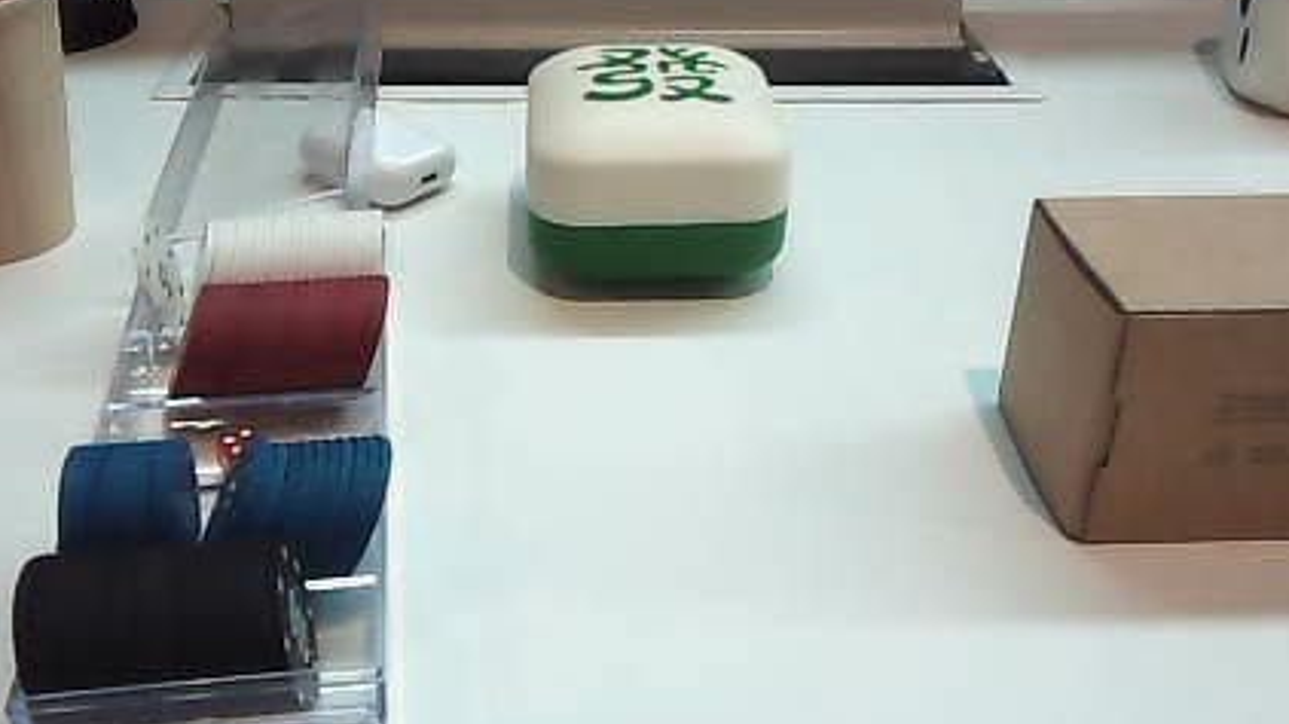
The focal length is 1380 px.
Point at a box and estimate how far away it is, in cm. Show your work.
Pixel: (1232, 365)
Opposite edges: (1251, 198), (1255, 537)
Span in the image = √((1255 - 1251)² + (537 - 198)²) = 339 px
Real span ≈ 8.8 cm
Distance = focal length × real span / span in the image = 1380 × 8.8 / 339 = 35.8 cm
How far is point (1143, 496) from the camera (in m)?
0.345
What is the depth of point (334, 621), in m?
0.326
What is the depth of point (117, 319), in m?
0.452
